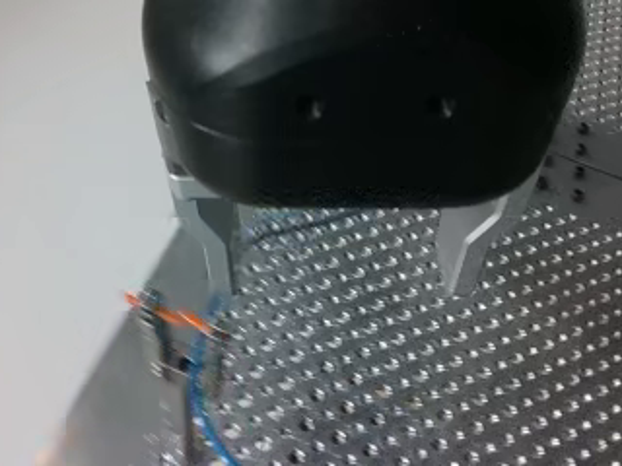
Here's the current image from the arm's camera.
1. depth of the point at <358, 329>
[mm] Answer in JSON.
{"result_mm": 401}
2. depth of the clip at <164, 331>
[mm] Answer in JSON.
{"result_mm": 221}
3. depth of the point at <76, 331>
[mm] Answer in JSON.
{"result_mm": 369}
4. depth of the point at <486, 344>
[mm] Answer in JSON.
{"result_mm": 412}
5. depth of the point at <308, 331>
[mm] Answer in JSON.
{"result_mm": 396}
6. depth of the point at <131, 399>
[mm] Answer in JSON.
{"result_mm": 348}
